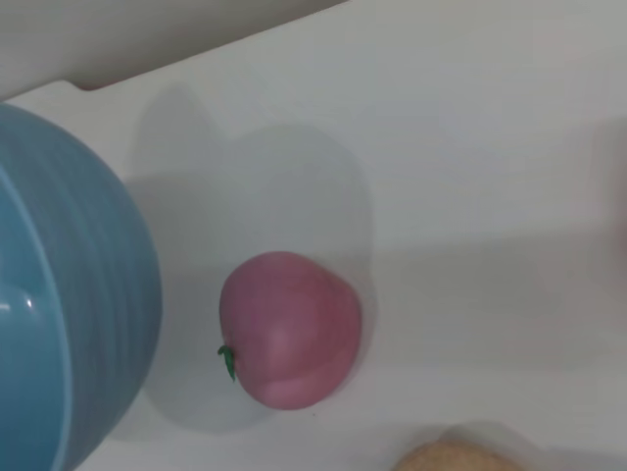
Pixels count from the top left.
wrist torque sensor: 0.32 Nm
Q1. please estimate depth for pixel (165, 359)
Tell me briefly.
A1. Looks like 0.312 metres.

Q2. Can you tell if pixel (409, 154) is more than 0.59 metres away from the camera? Write 1 for yes and 0 for no.
A2. 0

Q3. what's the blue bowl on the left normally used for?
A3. It's normally used for holding or serving food.

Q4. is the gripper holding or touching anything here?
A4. No gripper fingers are visible in the photo, so I can't tell whether it's holding or touching anything.

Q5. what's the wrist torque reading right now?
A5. The wrist torque reading is 0.32 Nm.

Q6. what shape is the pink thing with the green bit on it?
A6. It's roughly round, with a slightly lumpy outline like a fruit.

Q7. Please estimate how far pixel (409, 154) lies from the pink ball at (289, 329). Tell me briefly.
A7. ~0.104 metres

Q8. The pink ball at (289, 329) — depth? Tell me briefly.
A8. Roughly 0.222 metres from the viewpoint.

